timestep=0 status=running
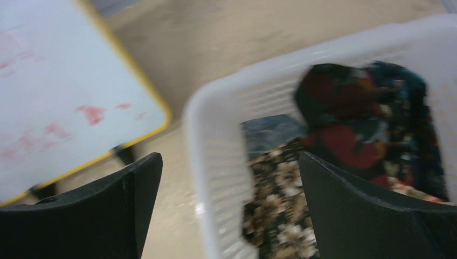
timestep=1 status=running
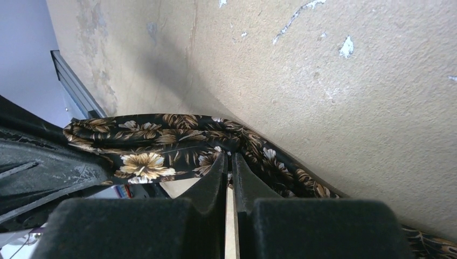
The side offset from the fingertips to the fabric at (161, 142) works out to 4.0 cm to the left.
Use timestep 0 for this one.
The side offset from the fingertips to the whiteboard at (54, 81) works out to 20.5 cm to the left.
